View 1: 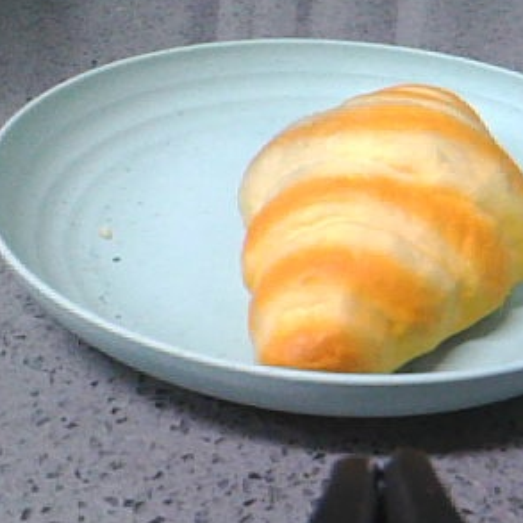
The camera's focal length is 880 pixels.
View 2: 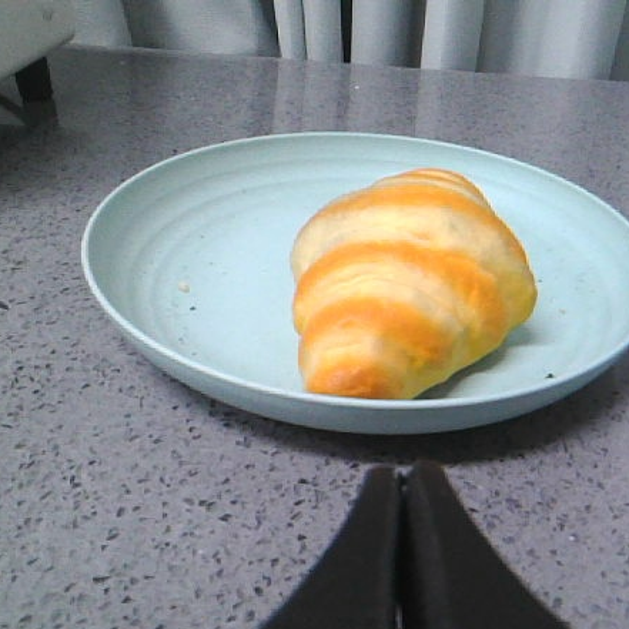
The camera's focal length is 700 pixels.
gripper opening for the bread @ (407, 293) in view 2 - 0.078 metres
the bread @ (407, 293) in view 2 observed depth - 0.202 metres
